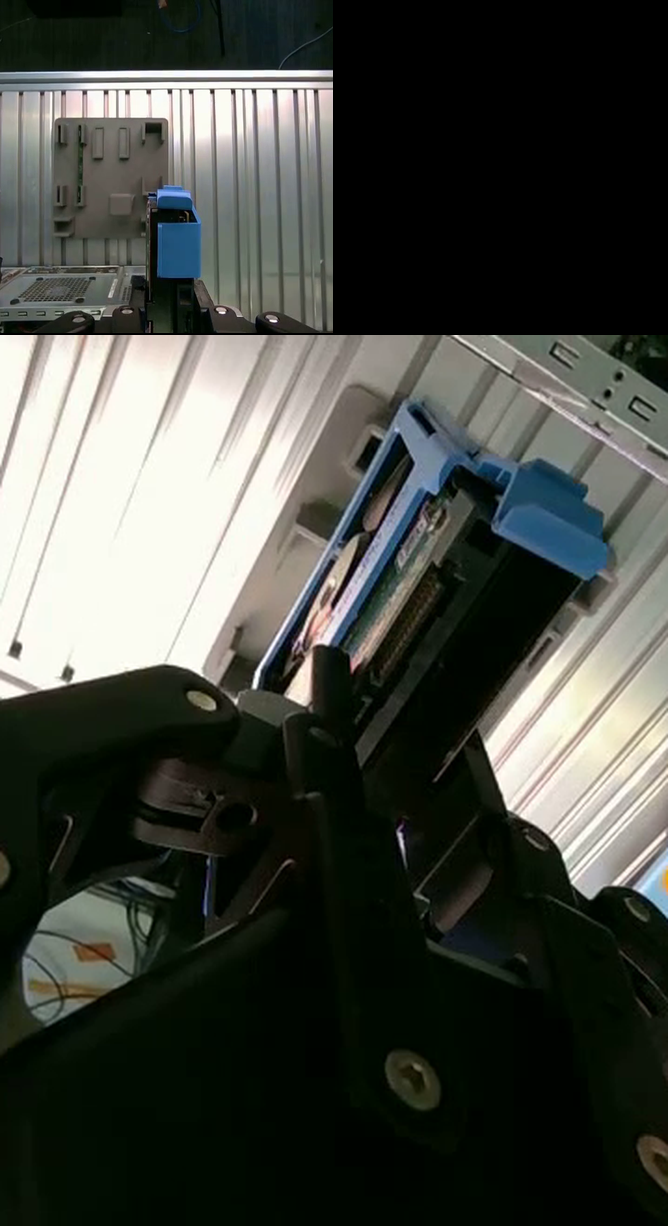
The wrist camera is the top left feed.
1. Width of the grey fixture plate at [110, 179] please. (Unit: inches) Number only.
8.2
